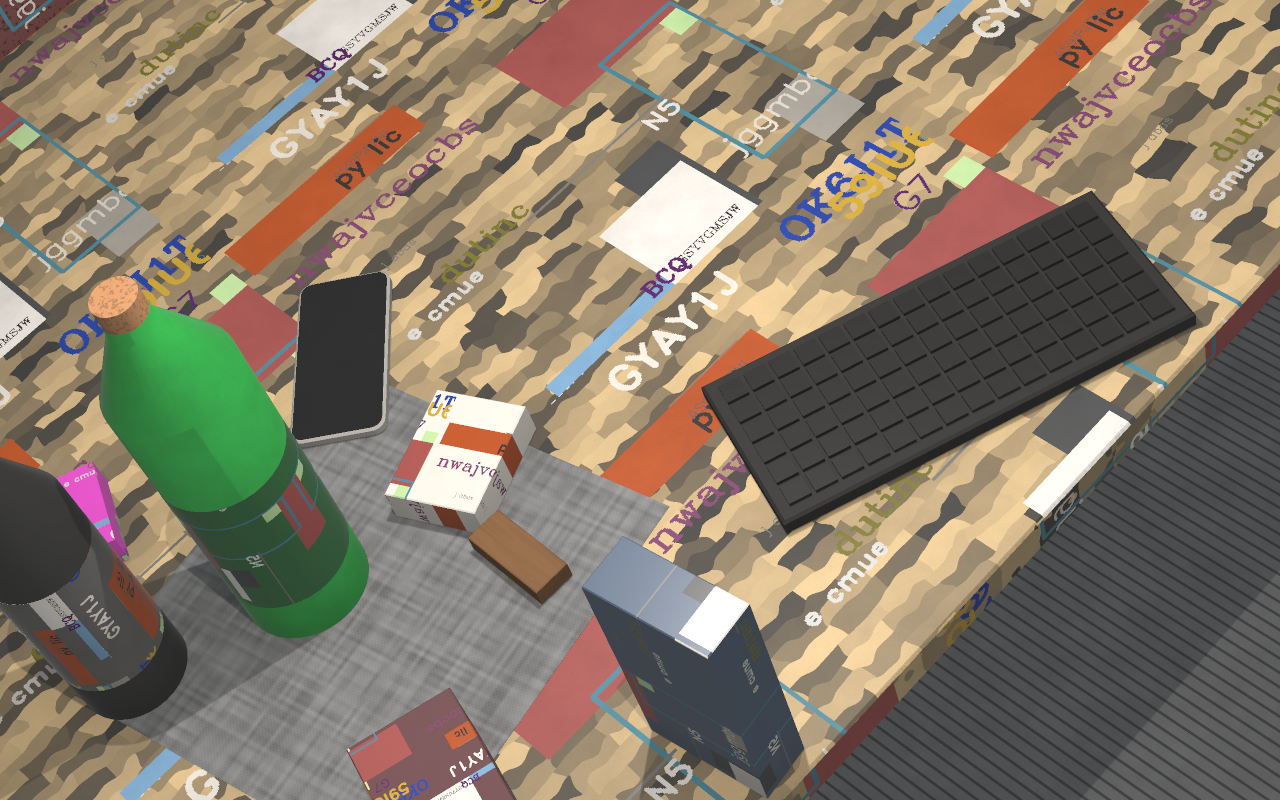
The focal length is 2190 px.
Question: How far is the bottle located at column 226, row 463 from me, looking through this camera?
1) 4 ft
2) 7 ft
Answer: 1

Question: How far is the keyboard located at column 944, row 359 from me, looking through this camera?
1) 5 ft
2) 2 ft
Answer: 1

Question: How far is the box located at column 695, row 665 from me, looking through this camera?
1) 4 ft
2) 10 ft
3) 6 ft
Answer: 1

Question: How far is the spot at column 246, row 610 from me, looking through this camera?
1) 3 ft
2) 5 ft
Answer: 2

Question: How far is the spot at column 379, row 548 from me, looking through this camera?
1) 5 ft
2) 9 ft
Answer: 1

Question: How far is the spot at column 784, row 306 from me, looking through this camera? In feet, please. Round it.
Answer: 5 ft

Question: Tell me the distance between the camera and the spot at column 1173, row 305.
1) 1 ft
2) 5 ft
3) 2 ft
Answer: 2

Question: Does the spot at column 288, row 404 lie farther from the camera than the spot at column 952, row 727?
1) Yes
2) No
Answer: 2

